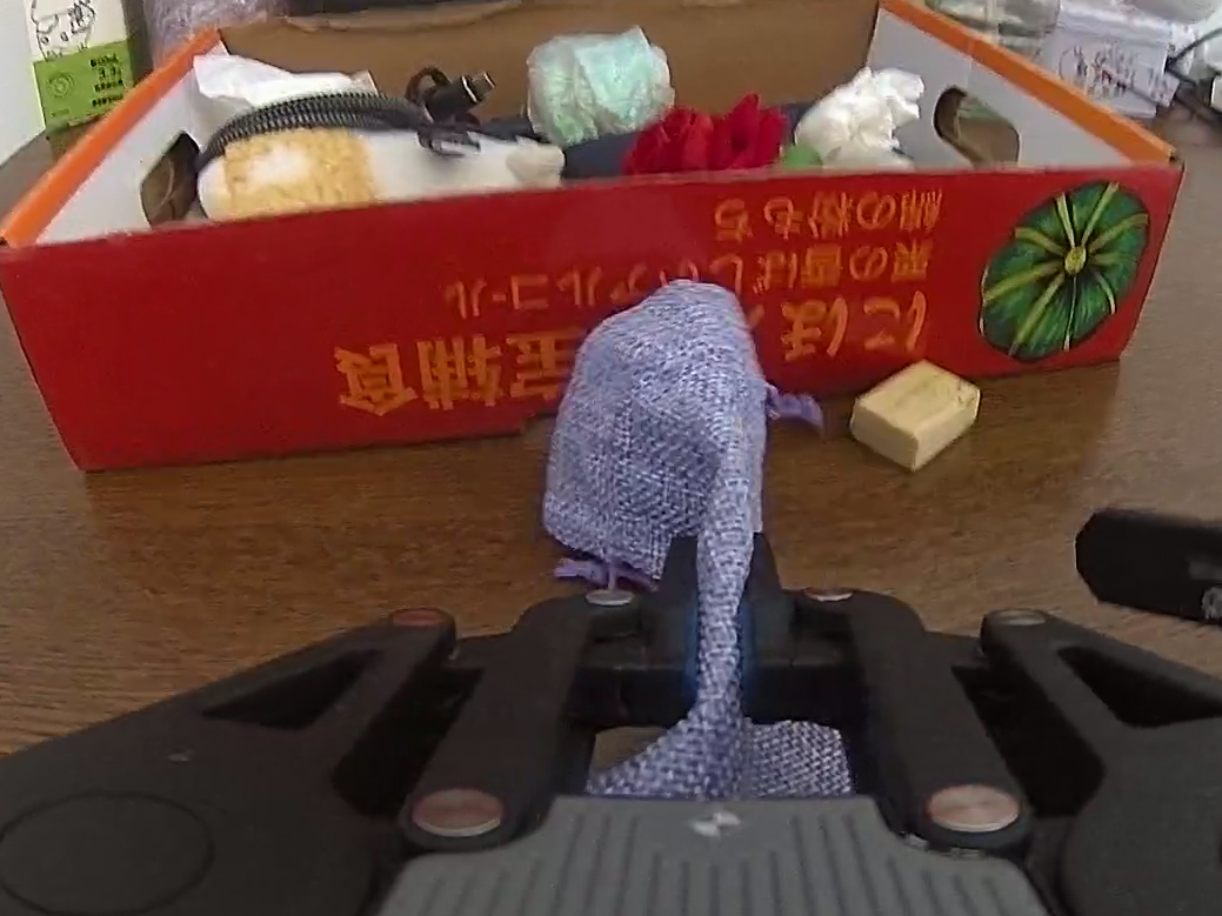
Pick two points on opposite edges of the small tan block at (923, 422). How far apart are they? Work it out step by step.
True size ≈ 2.4 cm
Edge pixels: (887, 379), (945, 448)
Size in pixels = √((945 − 887)² + (448 − 379)²) = 90 px
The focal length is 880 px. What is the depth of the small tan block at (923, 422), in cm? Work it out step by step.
Depth = focal length × true size / size in pixels = 880 × 2.4 / 90 = 23.5 cm
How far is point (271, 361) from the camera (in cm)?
19.3
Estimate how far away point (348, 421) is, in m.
0.209
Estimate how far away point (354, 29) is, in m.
0.358
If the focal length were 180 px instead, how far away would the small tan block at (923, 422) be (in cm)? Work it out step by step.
Depth = focal length × true size / size in pixels = 180 × 2.4 / 90 = 4.8 cm
